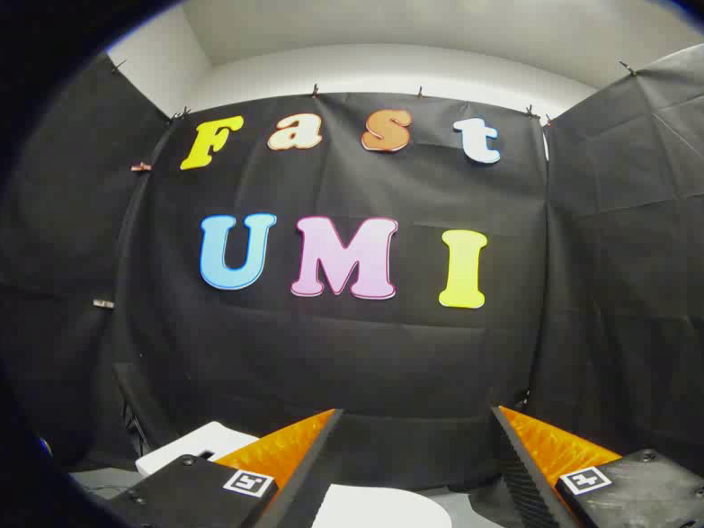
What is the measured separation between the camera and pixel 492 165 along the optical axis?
1.027 metres

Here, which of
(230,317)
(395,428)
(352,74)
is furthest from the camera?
(352,74)

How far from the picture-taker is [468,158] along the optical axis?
1.039 meters

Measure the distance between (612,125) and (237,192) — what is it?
145.8 centimetres

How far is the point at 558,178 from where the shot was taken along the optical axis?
0.885 meters

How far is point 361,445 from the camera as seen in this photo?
89.8 centimetres

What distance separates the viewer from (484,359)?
2.959 ft

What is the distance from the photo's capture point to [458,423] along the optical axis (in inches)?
34.31

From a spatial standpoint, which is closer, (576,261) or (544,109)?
(576,261)

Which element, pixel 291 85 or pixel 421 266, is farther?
pixel 291 85

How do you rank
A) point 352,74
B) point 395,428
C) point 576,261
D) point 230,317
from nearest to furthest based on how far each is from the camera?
1. point 576,261
2. point 395,428
3. point 230,317
4. point 352,74

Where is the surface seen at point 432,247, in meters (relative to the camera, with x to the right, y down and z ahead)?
(0.283, -0.068, 0.994)

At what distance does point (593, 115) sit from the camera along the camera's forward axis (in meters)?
0.653

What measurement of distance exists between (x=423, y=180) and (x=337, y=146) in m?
0.396

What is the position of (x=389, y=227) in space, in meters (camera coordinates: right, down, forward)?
(0.131, -0.152, 1.025)

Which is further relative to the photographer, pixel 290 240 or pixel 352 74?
pixel 352 74

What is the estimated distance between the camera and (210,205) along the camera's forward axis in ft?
3.655

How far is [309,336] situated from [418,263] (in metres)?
0.485

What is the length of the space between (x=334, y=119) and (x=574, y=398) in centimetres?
158.0

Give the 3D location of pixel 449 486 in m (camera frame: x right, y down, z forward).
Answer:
(0.335, 1.091, 0.824)

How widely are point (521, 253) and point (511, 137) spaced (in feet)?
2.071

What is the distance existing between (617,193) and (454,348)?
0.835 m

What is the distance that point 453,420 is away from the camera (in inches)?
34.45
